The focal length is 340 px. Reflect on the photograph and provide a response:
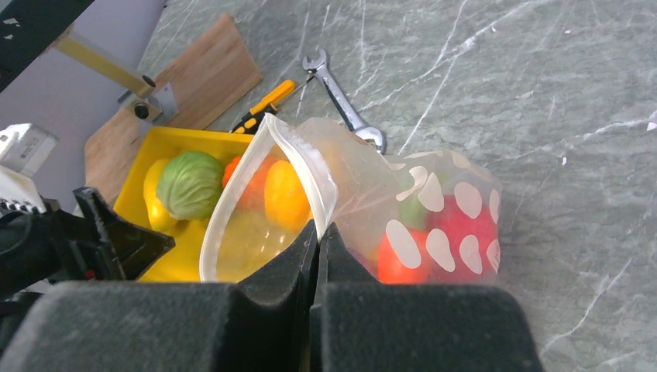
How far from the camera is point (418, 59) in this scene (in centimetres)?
43.9

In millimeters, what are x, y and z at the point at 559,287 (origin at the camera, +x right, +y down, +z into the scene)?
(198, 90, 292)

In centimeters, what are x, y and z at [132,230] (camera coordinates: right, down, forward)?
(-19.9, 4.5, 32.9)

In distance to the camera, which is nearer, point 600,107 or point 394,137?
point 600,107

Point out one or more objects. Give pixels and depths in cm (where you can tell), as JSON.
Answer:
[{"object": "yellow-handled screwdriver", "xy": [267, 105], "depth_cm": 51.5}, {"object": "white zipper strip", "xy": [232, 198]}]

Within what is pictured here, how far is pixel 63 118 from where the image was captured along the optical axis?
71.5 centimetres

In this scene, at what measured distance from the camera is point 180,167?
1.466 ft

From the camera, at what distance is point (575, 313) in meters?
0.281

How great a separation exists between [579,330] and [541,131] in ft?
0.617

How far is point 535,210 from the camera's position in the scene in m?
0.320

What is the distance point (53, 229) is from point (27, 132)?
0.083m

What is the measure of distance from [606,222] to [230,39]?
62.0cm

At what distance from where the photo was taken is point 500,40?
1.301 ft

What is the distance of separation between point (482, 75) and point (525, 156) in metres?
0.113

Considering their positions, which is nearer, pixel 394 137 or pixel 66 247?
pixel 66 247

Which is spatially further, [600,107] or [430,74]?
[430,74]

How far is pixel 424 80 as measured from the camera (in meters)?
0.425

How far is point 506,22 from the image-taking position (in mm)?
401
